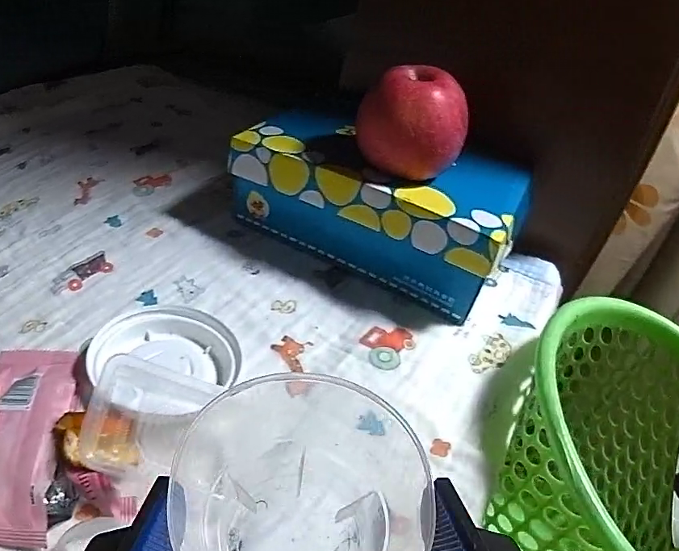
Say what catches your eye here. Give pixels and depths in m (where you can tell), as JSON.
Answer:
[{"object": "red apple", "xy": [410, 123], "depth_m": 0.325}, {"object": "white lid", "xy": [164, 348], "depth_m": 0.307}, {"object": "basket", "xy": [567, 469], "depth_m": 0.226}, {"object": "clear container", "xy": [132, 421]}, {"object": "clear plastic cup", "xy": [301, 502]}, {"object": "pink wrapper", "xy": [18, 445], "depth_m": 0.212}]

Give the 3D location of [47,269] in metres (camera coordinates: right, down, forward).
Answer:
(-0.228, -0.012, 0.345)

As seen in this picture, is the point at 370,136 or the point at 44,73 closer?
the point at 370,136

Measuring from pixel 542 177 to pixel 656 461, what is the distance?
295mm

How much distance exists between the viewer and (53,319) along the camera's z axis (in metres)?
0.309

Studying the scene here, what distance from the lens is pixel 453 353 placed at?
0.350m

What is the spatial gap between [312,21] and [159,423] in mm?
577

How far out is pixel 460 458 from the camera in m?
0.277

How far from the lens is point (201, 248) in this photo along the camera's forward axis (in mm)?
397

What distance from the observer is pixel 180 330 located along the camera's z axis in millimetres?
320

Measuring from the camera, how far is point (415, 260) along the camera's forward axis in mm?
366

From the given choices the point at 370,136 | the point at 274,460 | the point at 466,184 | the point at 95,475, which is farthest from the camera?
the point at 466,184

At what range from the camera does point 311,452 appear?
0.130 metres

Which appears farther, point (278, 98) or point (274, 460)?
point (278, 98)

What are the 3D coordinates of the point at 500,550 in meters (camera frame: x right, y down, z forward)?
(0.032, 0.051, 0.081)

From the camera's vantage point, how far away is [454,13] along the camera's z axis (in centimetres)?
40.8

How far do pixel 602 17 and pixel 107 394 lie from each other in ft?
1.526

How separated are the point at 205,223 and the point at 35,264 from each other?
15.1 cm
